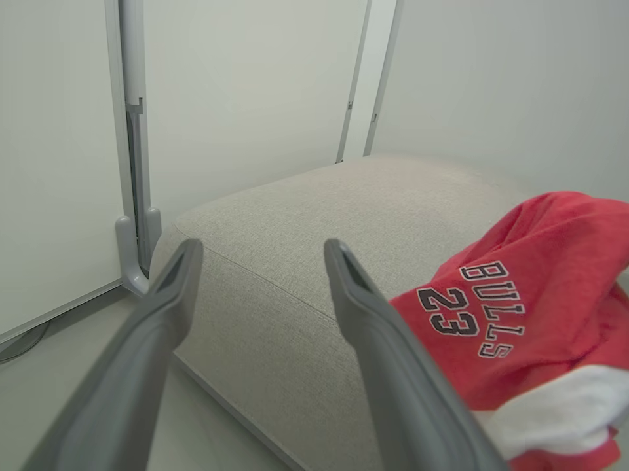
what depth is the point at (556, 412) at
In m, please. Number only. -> 0.144
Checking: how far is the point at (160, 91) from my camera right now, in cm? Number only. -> 65.8
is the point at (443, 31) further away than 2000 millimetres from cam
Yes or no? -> no
